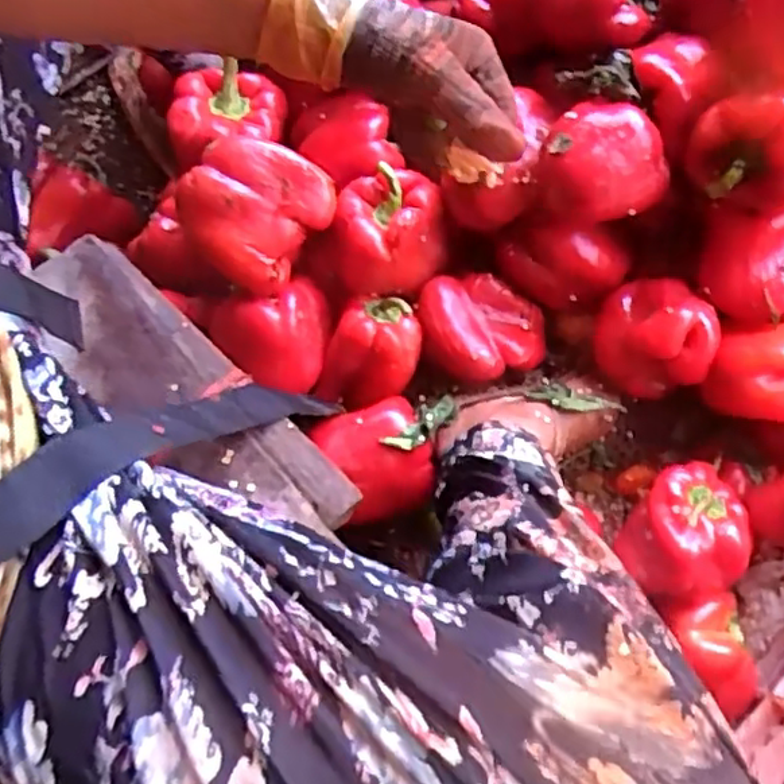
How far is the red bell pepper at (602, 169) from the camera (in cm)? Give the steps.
Edge pixels: (536, 171), (669, 170)
Physical span ≈ 9.8 cm
Span in the image = √((669 − 536)² + (171 − 170)²) = 133 px
Focal length ≈ 780 px
Depth = focal length × physical span ÷ span in the image = 780 × 9.8 ÷ 133 = 57.5 cm
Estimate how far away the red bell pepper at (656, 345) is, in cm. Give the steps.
Edge pixels: (592, 338), (720, 338)
Physical span ≈ 9.8 cm
Span in the image = 720 − 592 = 128 px
Depth = focal length × physical span ÷ span in the image = 780 × 9.8 ÷ 128 = 59.7 cm
